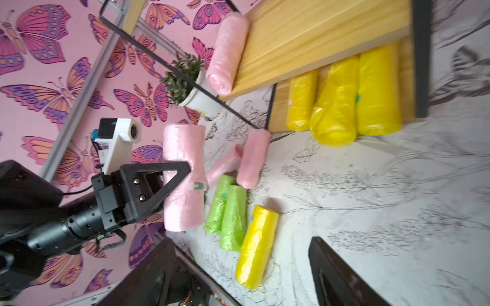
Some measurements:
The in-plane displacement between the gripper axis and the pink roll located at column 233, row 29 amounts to 0.6 in to the left and 5.2 in up.
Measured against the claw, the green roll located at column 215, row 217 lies left.
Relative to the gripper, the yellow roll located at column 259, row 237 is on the right.
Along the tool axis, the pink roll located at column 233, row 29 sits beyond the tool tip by 11.8 in.
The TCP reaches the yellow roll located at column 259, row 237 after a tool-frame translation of 1.3 in to the right, 7.9 in down and 6.5 in forward.
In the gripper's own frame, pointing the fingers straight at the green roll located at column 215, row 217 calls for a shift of 2.6 in to the left and 9.8 in down.
